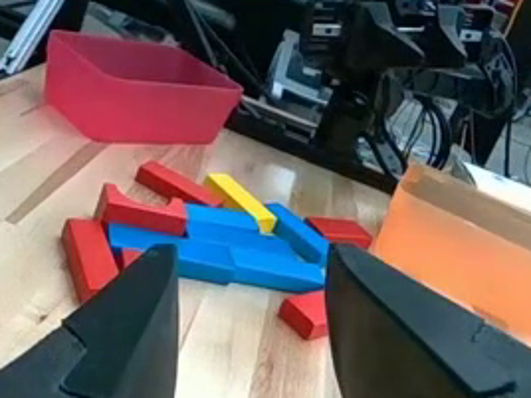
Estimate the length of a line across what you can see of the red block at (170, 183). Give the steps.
Actual size ≈ 7.5 cm
Opposite edges: (139, 168), (217, 207)
Size in pixels = √((217 - 139)² + (207 - 168)²) = 87 px
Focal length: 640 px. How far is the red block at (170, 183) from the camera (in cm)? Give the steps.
Distance = focal length × actual size / size in pixels = 640 × 7.5 / 87 = 55.2 cm
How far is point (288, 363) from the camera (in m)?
0.40
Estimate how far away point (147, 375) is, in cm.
7.6
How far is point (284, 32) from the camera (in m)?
1.12
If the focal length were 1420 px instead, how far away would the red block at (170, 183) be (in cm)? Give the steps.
Distance = focal length × actual size / size in pixels = 1420 × 7.5 / 87 = 122.4 cm
